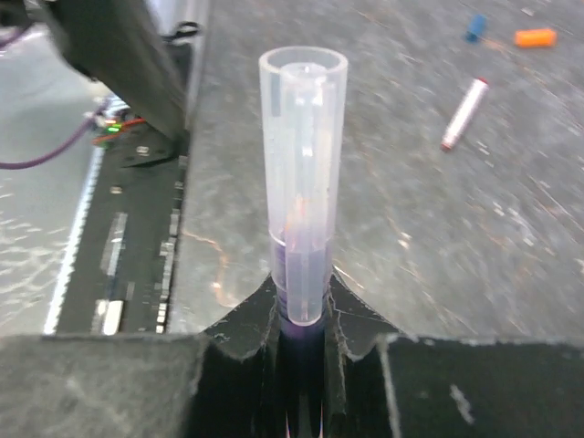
point [558, 115] z-depth:
32.7 centimetres
point [354, 198] z-depth:
35.0 centimetres
point [396, 341] z-depth:
3.4 centimetres
